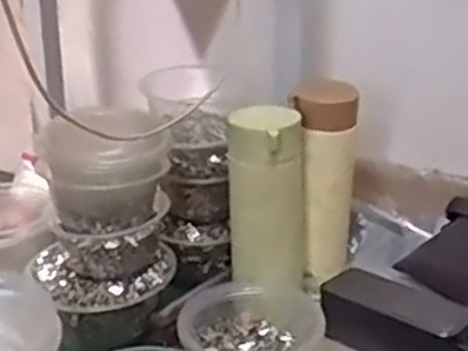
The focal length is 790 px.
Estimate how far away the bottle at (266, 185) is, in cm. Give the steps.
Endpoints: (263, 105), (269, 287)
Real span ≈ 16.0 cm
Span in the image = √((269 − 263)² + (287 − 105)²) = 182 px
Distance from the camera = focal length × real span ÷ span in the image = 790 × 16.0 ÷ 182 = 69.5 cm
